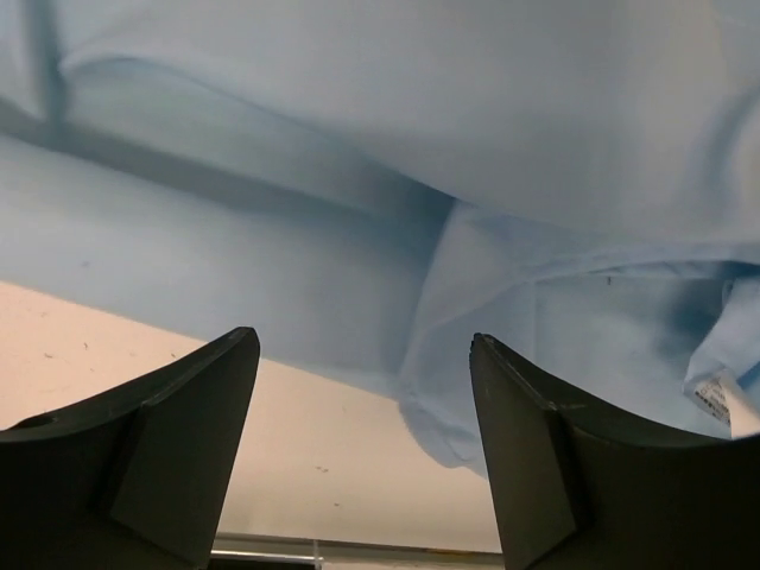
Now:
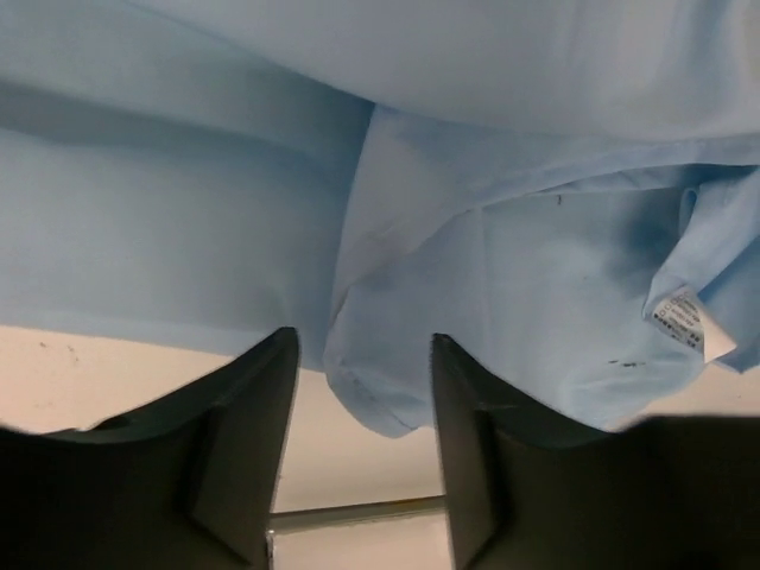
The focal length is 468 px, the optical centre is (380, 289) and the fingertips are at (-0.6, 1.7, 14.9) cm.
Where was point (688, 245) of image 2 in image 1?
[723, 331]
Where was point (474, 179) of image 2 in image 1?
[532, 258]
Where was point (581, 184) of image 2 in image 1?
[626, 269]
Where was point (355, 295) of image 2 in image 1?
[428, 339]
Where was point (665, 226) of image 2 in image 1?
[711, 313]
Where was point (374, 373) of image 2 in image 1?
[437, 406]
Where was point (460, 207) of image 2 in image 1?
[519, 278]
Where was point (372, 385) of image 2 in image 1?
[434, 416]
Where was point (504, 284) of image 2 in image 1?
[556, 349]
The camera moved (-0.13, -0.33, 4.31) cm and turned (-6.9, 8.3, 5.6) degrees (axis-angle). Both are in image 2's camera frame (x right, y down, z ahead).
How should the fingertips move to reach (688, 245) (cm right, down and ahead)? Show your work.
Match in image 1: (723, 331)
Lens distortion: small
With the camera's turn undone = (723, 331) rotated by (6.9, -8.3, -5.6) degrees = (628, 246)
Shift in x = 628 - 688 = -60 px
Pixels from centre = 628 - 380 = 248 px
Depth = (focal length × move right - pixels from centre × move ahead) / shift = (468 × (-0.13) - 248 × 4.31) / (-60) = (-60.84 - 1068.88) / (-60) = -1129.72 / (-60) = 18.8 cm
Right of the camera = (x - centre x) × depth / focal length = (688 - 380) × 18.8 / 468 = 12.4 cm
Down from the camera = (y - centre y) × depth / focal length = (245 - 289) × 18.8 / 468 = -1.8 cm
Offset = (right, down, depth) - fingertips = (12.4, -1.8, 18.8) - (-0.6, 1.7, 14.9) = (13.0, -3.5, 3.9) cm
If I closed now, would that point be between the fingertips? no
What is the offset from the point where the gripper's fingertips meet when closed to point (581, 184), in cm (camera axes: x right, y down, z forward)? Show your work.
Match in image 1: (626, 269)
Lens distortion: small
With the camera's turn undone = (626, 269) rotated by (6.9, -8.3, -5.6) degrees = (542, 195)
Shift in x = 542 - 581 = -39 px
Pixels from centre = 542 - 380 = 162 px
Depth = (focal length × move right - pixels from centre × move ahead) / shift = (468 × (-0.13) - 162 × 4.31) / (-39) = (-60.84 - 698.22) / (-39) = -759.06 / (-39) = 19.5 cm
Right of the camera = (x - centre x) × depth / focal length = (581 - 380) × 19.5 / 468 = 8.4 cm
Down from the camera = (y - centre y) × depth / focal length = (184 - 289) × 19.5 / 468 = -4.4 cm
Offset = (right, down, depth) - fingertips = (8.4, -4.4, 19.5) - (-0.6, 1.7, 14.9) = (9.0, -6.1, 4.6) cm
If I closed now, would that point be between the fingertips? no
